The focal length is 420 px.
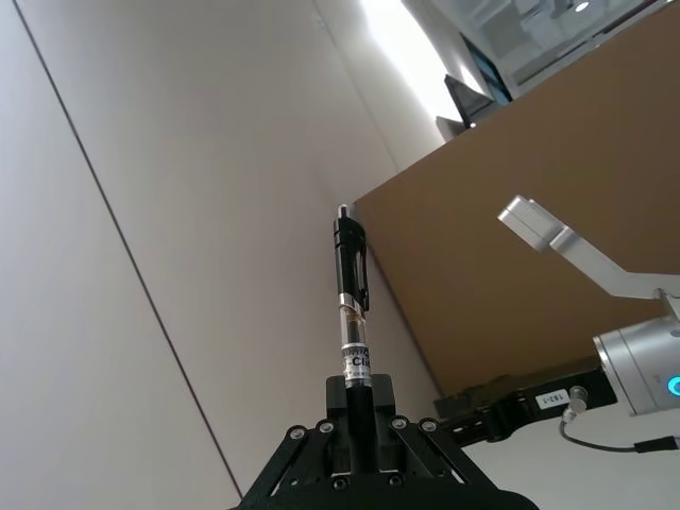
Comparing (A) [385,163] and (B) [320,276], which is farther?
(A) [385,163]

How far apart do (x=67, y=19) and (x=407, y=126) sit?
1130 mm

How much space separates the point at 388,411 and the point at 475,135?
0.788 meters

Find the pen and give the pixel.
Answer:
(351, 303)

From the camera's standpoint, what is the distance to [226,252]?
696mm

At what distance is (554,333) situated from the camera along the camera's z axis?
817 millimetres

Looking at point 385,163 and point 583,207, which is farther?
point 385,163

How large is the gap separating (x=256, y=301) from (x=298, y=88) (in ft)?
2.149

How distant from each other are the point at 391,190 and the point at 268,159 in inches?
11.33

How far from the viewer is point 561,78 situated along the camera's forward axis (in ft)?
2.428

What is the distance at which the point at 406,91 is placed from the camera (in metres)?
1.690

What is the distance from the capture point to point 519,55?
11.910 feet

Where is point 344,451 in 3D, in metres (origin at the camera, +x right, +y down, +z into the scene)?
(0.001, 0.072, 0.149)

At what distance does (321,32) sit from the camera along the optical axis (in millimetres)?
1387

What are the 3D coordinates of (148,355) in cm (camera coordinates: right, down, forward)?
(-24.6, 13.6, 52.9)

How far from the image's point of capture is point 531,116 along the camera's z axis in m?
0.779

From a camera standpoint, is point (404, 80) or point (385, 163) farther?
point (404, 80)

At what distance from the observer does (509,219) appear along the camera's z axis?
1.022 ft
